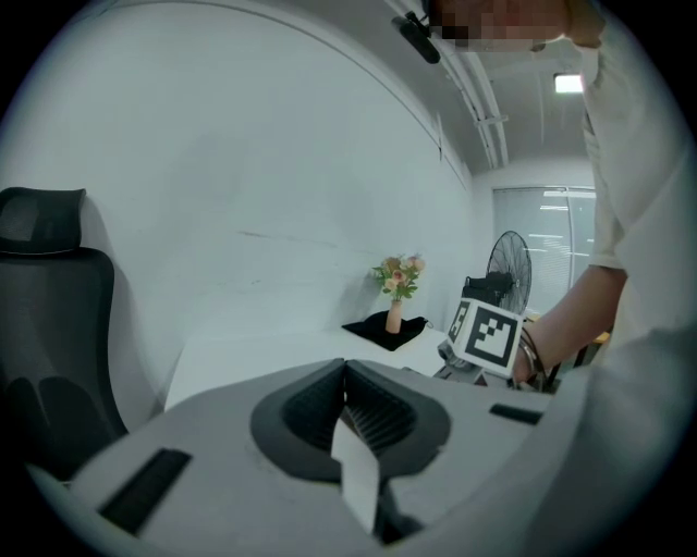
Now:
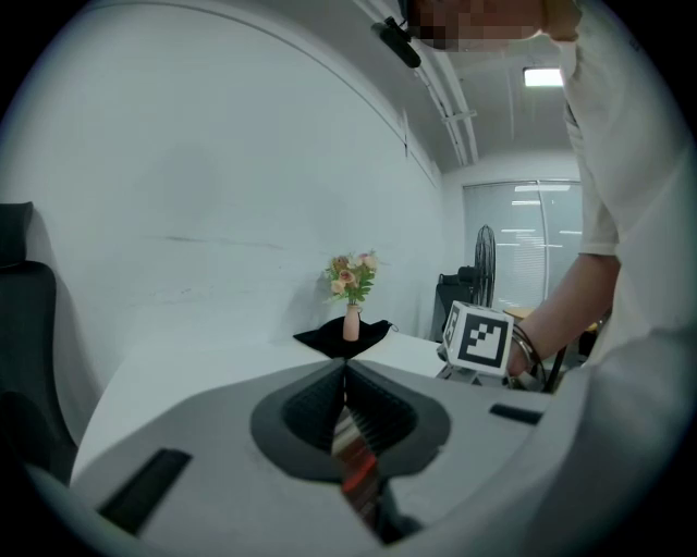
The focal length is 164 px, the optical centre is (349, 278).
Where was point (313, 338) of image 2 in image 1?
[360, 329]
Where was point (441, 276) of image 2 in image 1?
[468, 279]
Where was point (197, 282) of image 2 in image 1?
[266, 274]
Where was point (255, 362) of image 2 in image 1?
[316, 347]
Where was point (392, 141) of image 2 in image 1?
[428, 146]
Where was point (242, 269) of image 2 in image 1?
[305, 264]
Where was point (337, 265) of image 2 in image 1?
[390, 266]
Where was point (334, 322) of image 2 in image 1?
[378, 316]
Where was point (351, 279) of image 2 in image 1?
[402, 278]
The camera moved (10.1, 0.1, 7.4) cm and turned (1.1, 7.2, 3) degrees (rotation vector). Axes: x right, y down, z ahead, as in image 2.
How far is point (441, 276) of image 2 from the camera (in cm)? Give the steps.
In image 1: (468, 279)
Lens distortion: too large to triangulate
Estimated depth ≈ 200.7 cm
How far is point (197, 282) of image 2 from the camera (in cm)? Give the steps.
In image 1: (266, 274)
Lens distortion: too large to triangulate
Estimated depth ≈ 34.0 cm
